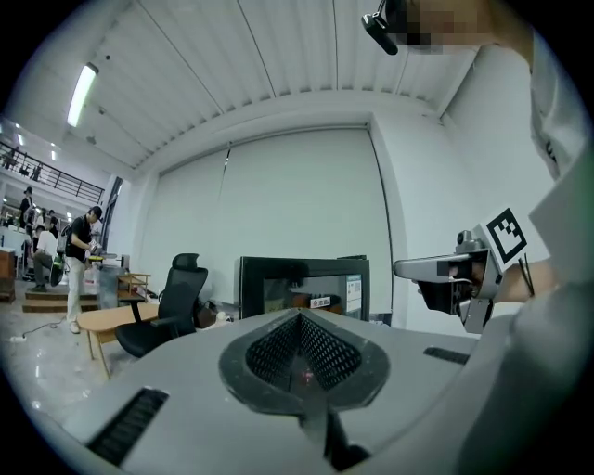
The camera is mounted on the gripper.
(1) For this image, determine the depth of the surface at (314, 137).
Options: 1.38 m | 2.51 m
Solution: 1.38 m
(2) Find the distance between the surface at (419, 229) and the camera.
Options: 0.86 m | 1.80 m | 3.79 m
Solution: 0.86 m
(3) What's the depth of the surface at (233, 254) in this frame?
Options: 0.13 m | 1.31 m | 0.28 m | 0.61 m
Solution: 1.31 m
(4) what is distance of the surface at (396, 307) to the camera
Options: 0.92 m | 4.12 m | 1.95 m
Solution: 0.92 m
